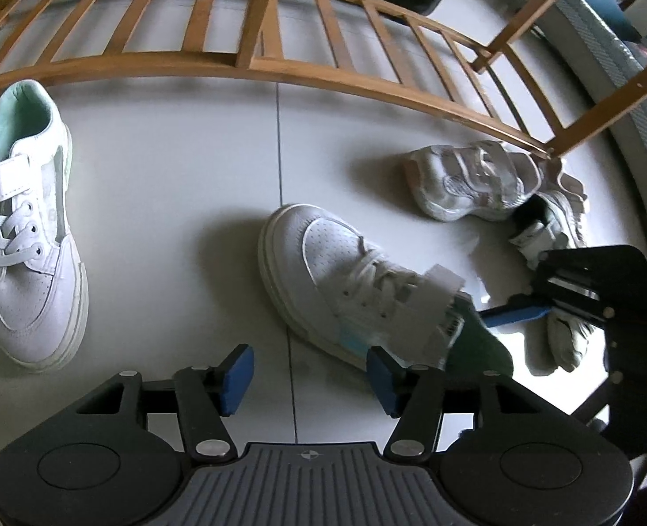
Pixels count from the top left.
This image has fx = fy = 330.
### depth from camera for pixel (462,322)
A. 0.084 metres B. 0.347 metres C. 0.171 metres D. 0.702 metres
C

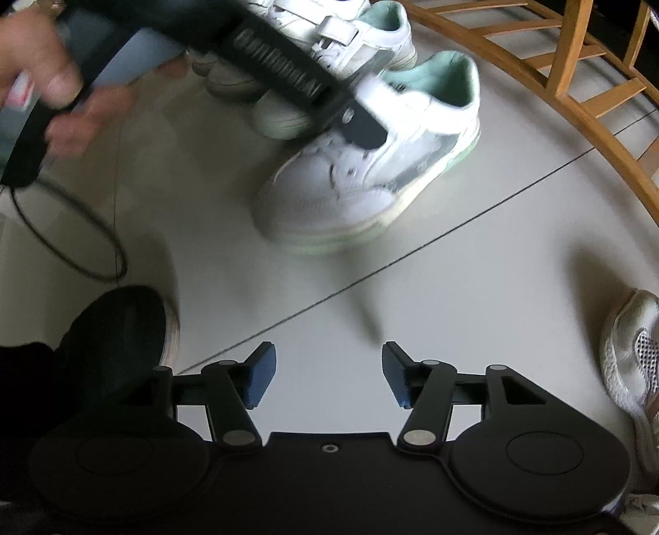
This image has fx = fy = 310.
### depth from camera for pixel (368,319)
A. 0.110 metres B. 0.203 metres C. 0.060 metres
B

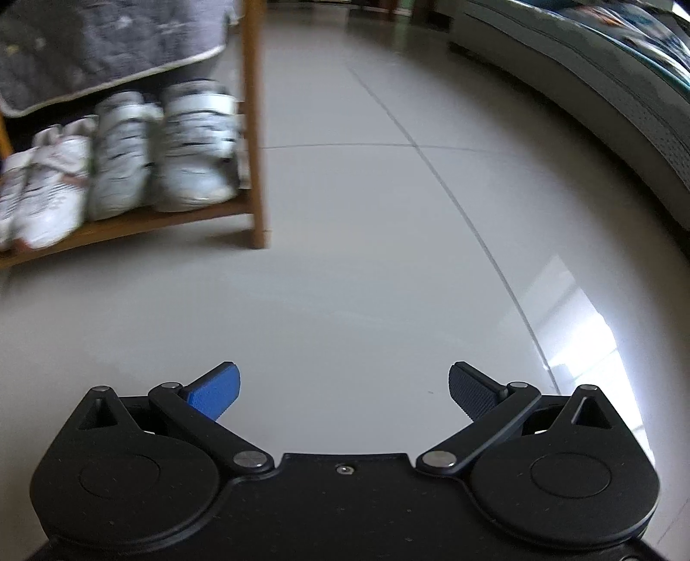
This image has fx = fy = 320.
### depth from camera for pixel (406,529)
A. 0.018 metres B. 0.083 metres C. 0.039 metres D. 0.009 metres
C

